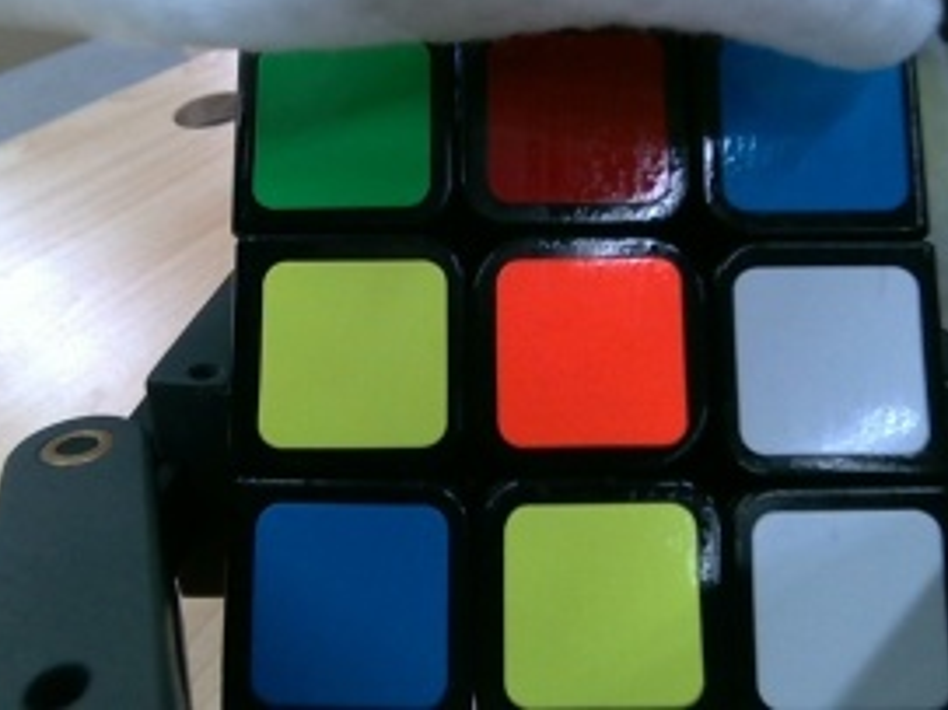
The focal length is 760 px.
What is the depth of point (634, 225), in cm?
7.1
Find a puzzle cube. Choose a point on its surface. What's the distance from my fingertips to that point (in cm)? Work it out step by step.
Where the fingertips would meet: at (528, 303), depth ≈ 11.2 cm
Puzzle cube: at (585, 358), depth ≈ 6.9 cm
Forward = object depth − fingertip depth = 6.9 − 11.2 = -4.3 cm
Right of the fingertips ≈ 0.1 cm
Down from the fingertips ≈ 0.4 cm
Distance = √(forward² + right² + down²) = √((-4.3)² + 0.1² + 0.4²) = 4.3 cm
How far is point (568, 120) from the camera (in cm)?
7.2
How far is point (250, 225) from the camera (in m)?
0.073
